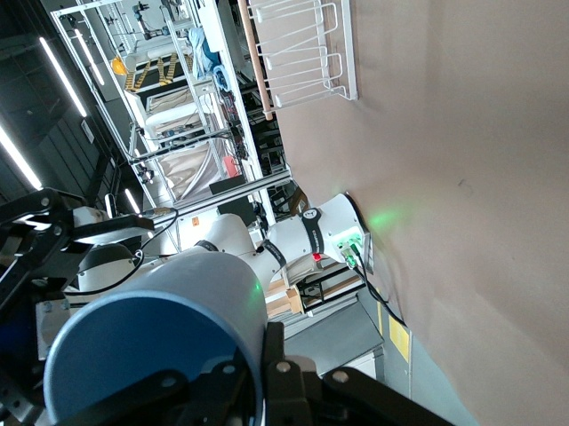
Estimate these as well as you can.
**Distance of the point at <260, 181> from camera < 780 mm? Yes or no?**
No

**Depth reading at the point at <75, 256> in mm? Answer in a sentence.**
Relative to the camera, the point at <75, 256> sits at a depth of 293 mm.

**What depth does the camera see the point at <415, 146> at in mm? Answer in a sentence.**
Measured from the camera, the point at <415, 146> is 572 mm away.

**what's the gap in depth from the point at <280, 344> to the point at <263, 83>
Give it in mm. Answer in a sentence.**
Behind the point at <280, 344>, at a greater camera distance, sits the point at <263, 83>, by 574 mm.

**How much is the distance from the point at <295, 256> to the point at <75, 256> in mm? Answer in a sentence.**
A string stretched from the point at <295, 256> to the point at <75, 256> would measure 690 mm.

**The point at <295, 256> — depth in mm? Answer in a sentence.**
The picture puts the point at <295, 256> at a depth of 946 mm.

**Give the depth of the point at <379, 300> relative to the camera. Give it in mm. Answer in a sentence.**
From the viewpoint of this photo, the point at <379, 300> is 1003 mm away.

